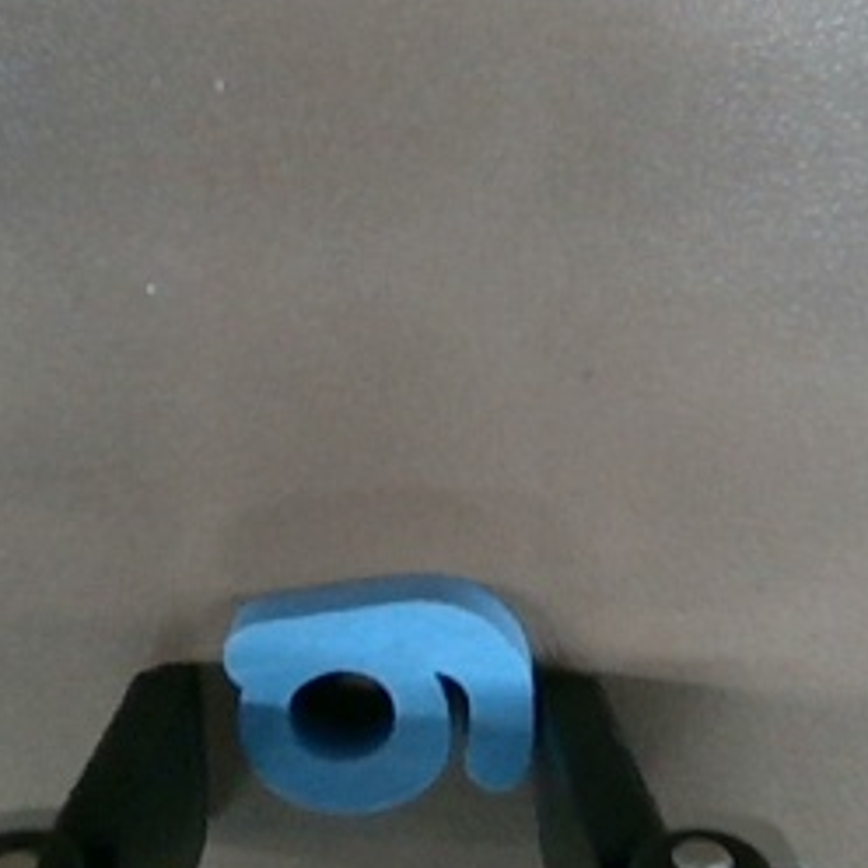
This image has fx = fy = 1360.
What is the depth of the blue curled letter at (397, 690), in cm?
14.7
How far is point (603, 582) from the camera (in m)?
0.150
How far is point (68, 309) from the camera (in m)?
0.149
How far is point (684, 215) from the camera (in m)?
0.144
